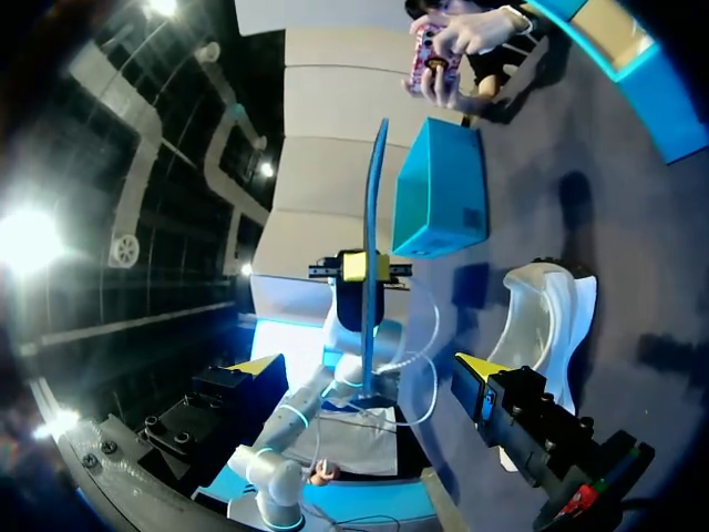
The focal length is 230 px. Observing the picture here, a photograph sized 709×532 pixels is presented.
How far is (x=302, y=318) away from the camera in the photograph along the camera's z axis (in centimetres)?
205.8

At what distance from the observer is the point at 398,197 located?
2.677ft

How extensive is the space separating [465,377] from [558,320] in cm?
16.1

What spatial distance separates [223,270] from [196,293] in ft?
2.96

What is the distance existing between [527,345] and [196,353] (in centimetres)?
586.4

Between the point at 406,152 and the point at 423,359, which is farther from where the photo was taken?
the point at 406,152

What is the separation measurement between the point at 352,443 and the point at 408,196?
1089 millimetres

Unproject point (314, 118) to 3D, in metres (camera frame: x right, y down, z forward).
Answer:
(-0.555, -1.528, 1.892)

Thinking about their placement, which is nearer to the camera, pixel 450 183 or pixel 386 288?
pixel 450 183

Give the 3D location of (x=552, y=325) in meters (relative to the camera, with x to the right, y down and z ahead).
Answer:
(0.181, 0.052, 0.176)

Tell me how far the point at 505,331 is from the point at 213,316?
19.125ft

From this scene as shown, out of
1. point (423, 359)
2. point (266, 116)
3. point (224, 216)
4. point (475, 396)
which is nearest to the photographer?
point (475, 396)

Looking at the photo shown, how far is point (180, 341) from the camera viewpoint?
11.458 feet

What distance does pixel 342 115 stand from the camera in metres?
1.88

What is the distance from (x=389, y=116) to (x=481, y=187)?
1921 millimetres

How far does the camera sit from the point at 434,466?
48.2 cm

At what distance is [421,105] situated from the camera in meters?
1.75

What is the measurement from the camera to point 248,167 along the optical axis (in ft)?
15.04

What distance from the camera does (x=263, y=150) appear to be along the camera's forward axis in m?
4.53

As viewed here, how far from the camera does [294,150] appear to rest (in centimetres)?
207.9

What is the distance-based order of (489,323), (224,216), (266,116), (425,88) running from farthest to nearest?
(224,216) > (266,116) > (489,323) > (425,88)

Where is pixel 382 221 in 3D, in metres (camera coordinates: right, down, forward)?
(0.121, -0.495, 2.203)

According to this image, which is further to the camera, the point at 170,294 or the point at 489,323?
the point at 170,294
